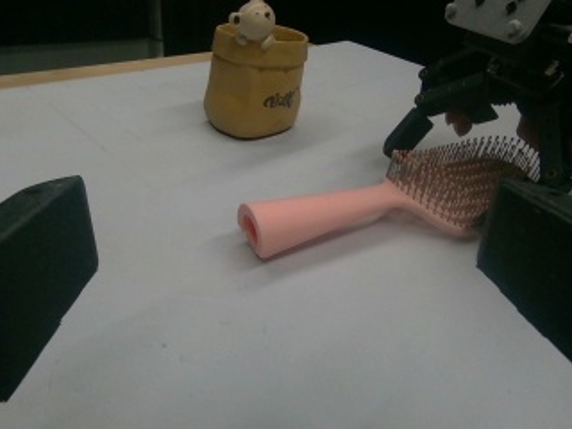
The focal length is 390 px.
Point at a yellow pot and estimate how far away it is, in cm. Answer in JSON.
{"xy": [252, 95], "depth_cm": 30.2}
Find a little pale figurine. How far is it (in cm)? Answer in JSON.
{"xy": [252, 20], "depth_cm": 26.7}
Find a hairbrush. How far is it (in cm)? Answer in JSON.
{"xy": [440, 183], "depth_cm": 24.5}
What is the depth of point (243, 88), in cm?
30.0
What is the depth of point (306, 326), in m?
0.18
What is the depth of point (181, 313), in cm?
17.4
